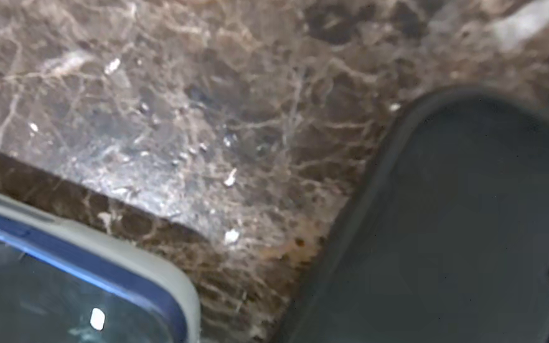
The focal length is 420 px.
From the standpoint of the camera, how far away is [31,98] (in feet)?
0.31

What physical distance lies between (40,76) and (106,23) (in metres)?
0.02

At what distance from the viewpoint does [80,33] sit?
90mm

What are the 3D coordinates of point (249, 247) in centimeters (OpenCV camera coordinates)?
(-0.7, 1.7, 10.1)

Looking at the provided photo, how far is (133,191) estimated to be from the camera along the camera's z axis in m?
0.10

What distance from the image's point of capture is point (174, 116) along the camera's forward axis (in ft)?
0.31

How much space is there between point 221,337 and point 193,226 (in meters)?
0.03

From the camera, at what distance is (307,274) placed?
0.10 meters

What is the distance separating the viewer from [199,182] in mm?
97

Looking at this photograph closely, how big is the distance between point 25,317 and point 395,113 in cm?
9.5

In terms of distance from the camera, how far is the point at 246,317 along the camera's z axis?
0.345 feet

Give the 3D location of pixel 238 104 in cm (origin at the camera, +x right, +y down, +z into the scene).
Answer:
(-0.8, -1.4, 9.3)

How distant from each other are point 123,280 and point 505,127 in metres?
0.08

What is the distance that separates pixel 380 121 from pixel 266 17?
3.2 centimetres

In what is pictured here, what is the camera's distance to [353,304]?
0.10 m

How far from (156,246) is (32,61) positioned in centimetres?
5.2

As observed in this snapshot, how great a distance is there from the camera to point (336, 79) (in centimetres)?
9.1

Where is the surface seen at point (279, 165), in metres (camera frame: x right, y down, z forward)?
(0.000, -0.001, 0.096)
